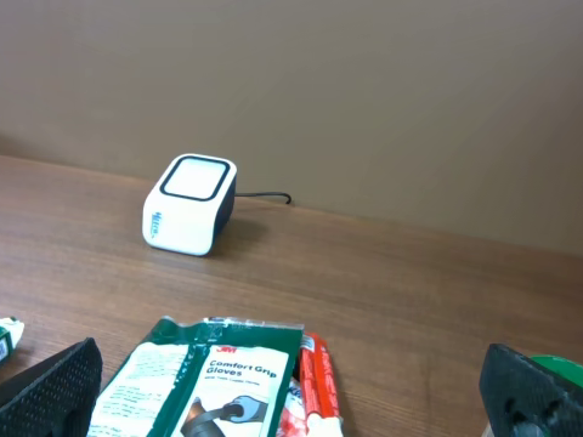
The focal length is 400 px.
Q: Estimate the real-world distance between the surface at 187,203 and the surface at 457,372. Measure in cm. Roughly is fine.
A: 33 cm
Q: Determine the distance from the surface at 390,382 to the surface at 345,251. Measure in cm. Roughly is fine.
A: 22 cm
Q: Find the depth of the surface at 360,40. Measure in cm. Roughly is fine.
A: 53 cm
Q: Estimate how far from the lens the surface at 484,20 is. Measure in cm. Roughly is fine.
A: 49 cm
Q: Does the camera see the surface at 187,203 at a greater distance than the surface at 317,220?
A: no
Q: Camera distance of the surface at 345,251, in cm? Roughly is fine.
A: 53 cm
